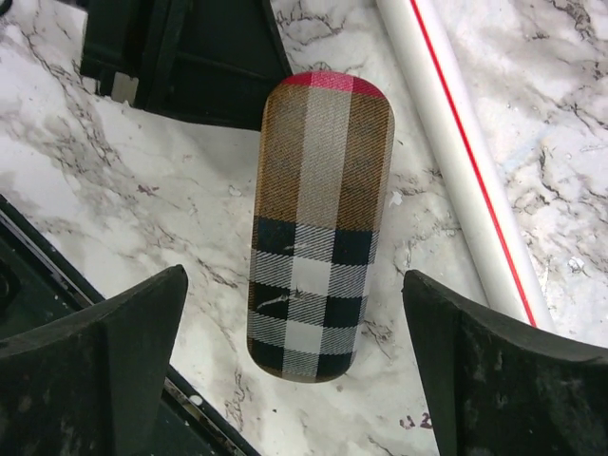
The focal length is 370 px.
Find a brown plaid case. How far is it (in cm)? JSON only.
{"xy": [328, 123], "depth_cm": 15.9}
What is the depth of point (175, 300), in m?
0.139
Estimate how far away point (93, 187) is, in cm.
24.0
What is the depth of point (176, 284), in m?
0.140
